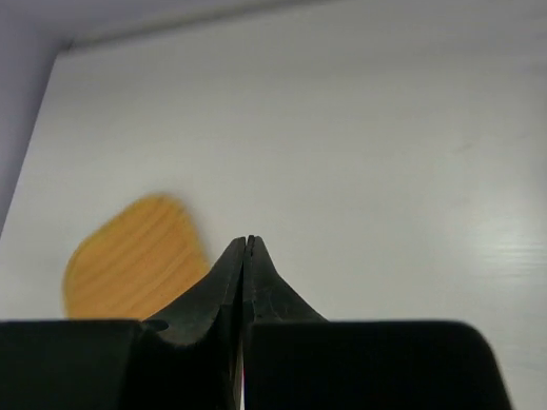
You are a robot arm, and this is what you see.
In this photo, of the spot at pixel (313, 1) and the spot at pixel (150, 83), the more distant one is the spot at pixel (150, 83).
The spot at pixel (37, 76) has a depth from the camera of 66 cm.
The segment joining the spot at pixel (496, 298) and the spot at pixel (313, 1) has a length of 37 cm.
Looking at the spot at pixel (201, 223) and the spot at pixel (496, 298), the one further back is the spot at pixel (201, 223).
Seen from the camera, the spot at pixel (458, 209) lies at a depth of 35 cm.
